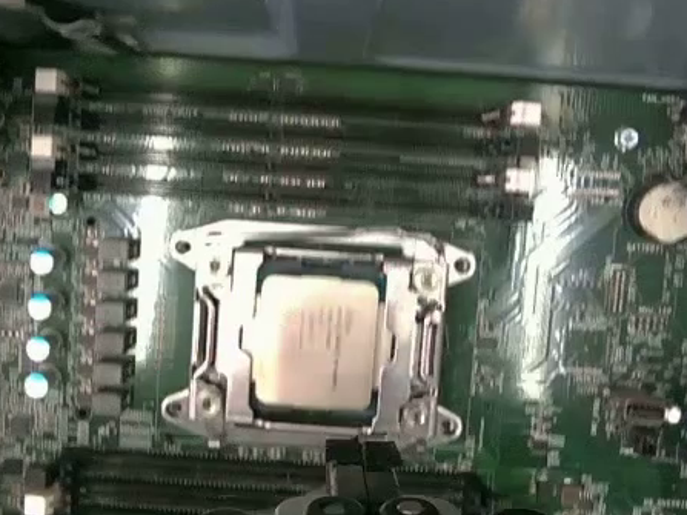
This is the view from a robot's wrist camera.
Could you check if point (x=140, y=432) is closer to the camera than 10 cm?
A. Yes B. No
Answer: B.
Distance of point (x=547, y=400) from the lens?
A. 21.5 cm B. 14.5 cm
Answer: A.
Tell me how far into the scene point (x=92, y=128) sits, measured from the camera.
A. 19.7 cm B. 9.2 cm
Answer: A.
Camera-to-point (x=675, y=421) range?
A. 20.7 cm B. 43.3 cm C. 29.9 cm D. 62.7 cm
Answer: A.
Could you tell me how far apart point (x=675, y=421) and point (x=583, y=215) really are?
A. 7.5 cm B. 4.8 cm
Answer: A.
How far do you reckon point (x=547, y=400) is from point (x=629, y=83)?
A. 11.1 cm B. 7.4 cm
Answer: A.
